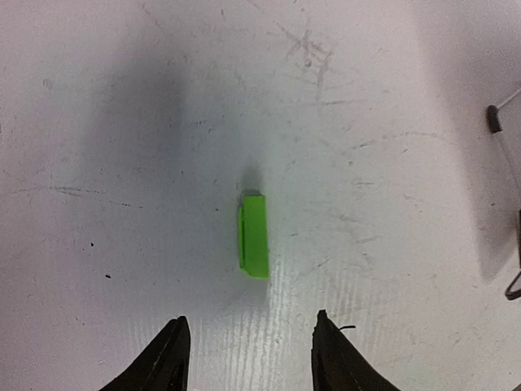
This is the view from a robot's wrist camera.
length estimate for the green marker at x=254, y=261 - 4.1 cm
